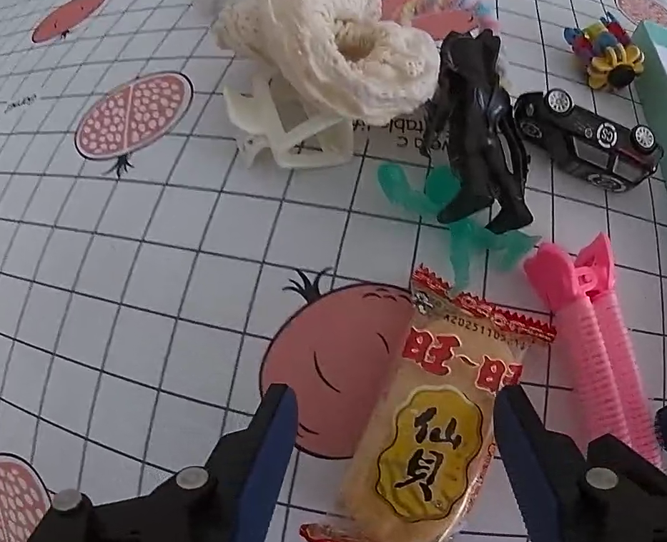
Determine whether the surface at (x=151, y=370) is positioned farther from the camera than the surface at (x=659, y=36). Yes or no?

no

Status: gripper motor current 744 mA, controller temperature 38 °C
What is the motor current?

744 mA

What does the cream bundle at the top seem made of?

It looks like lacy or crocheted fabric.

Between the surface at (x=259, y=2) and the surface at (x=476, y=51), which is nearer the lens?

the surface at (x=259, y=2)

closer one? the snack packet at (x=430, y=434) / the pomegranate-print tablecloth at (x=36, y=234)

the snack packet

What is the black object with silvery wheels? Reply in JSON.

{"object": "toy car"}

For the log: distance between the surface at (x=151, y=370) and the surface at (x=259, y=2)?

approximately 14.9 centimetres

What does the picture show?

A two-fingered gripper is over a wrapped snack on a grid-patterned cloth with pomegranate prints, with small toys and other odds and ends around it.

